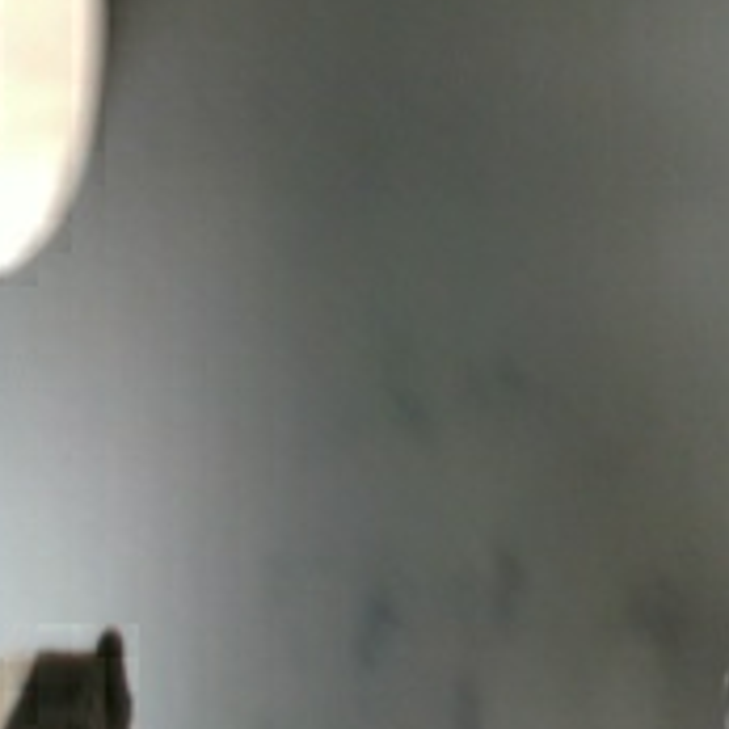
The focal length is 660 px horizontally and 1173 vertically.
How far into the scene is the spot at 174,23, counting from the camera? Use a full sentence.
Relative to the camera, the spot at 174,23 sits at a depth of 17.7 centimeters.
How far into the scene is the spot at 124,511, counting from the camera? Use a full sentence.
Relative to the camera, the spot at 124,511 sits at a depth of 19.8 centimeters.
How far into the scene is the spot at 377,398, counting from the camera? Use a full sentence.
Relative to the camera, the spot at 377,398 sits at a depth of 19.0 centimeters.
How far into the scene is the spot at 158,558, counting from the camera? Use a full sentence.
Relative to the camera, the spot at 158,558 sits at a depth of 20.0 centimeters.
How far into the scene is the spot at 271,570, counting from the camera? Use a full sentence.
Relative to the camera, the spot at 271,570 sits at a depth of 20.0 centimeters.
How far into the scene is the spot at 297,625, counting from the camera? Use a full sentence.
Relative to the camera, the spot at 297,625 sits at a depth of 20.2 centimeters.
